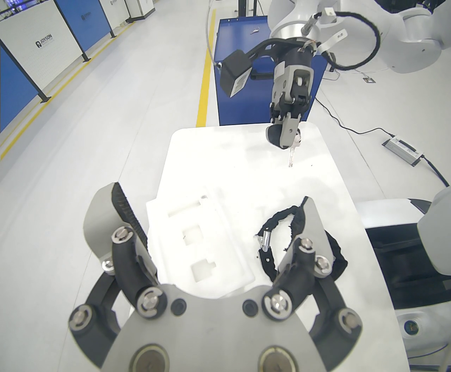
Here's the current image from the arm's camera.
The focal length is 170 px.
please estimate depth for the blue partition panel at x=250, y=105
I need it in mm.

712

